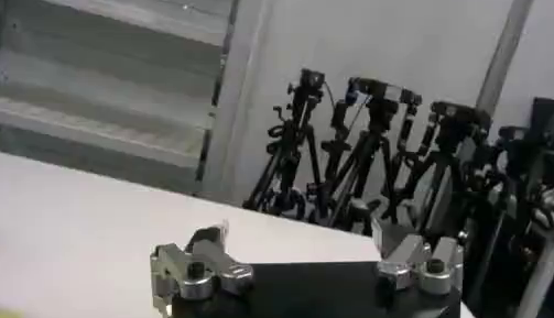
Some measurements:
range to the point at [245, 97] (meters)	1.52
the point at [394, 153] depth (meters)	1.38
depth separation the point at [83, 283] to the point at [473, 289] (meters)	0.88
